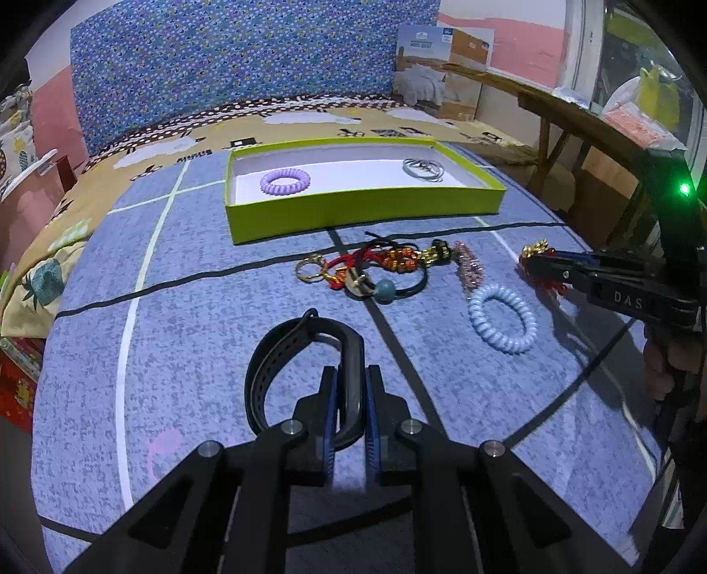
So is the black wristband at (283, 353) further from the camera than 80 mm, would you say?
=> Yes.
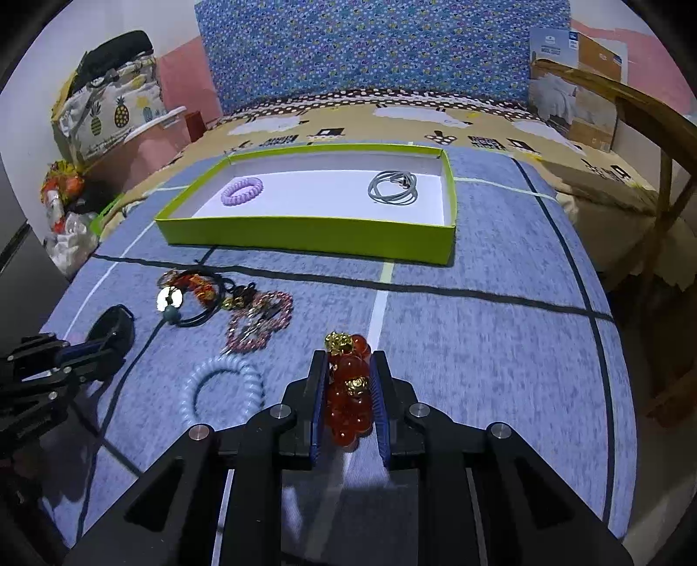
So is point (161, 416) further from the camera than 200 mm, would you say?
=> No.
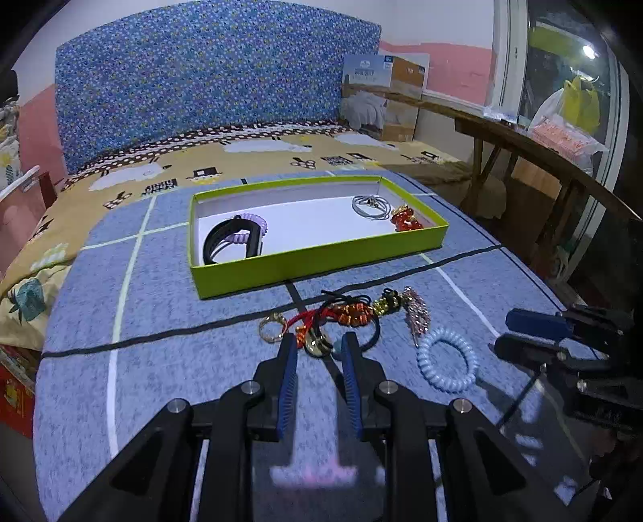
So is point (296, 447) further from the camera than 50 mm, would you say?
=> Yes.
